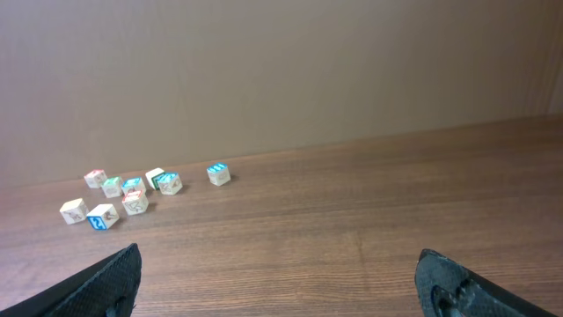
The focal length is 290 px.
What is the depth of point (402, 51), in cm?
53.6
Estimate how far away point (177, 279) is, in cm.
34.4
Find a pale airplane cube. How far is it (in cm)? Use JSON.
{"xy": [135, 202], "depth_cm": 48.6}
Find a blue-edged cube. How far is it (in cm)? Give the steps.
Location: (217, 171)
Opposite edges: (215, 163), (222, 184)
Size in pixels = sqrt((222 - 215)^2 + (184 - 163)^2) = 22 px
True size: about 4.1 cm
Depth = focal length * true size / size in pixels = 290 * 4.1 / 22 = 54.0 cm
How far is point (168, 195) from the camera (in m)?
0.536
